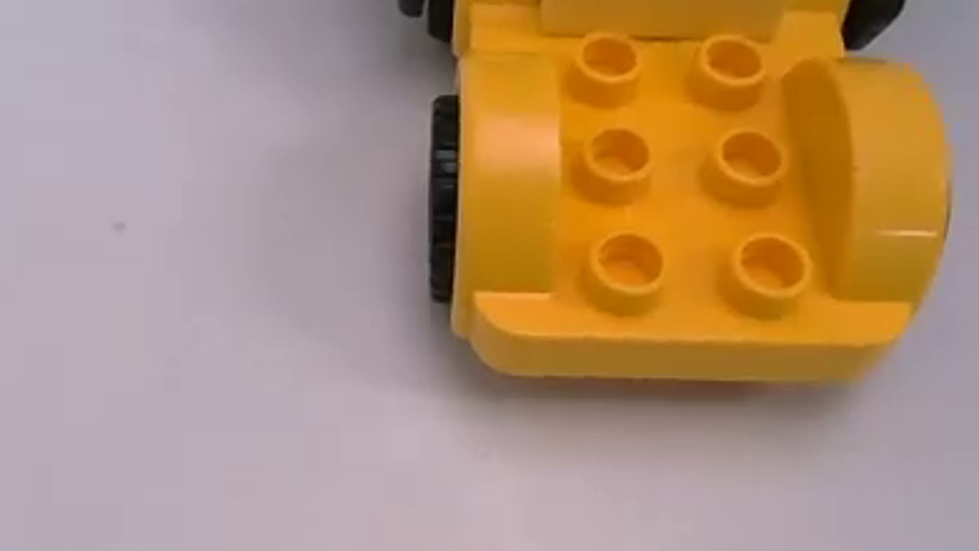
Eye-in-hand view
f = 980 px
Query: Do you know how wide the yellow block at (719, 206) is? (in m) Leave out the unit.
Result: 0.054
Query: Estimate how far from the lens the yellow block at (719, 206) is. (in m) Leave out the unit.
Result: 0.118
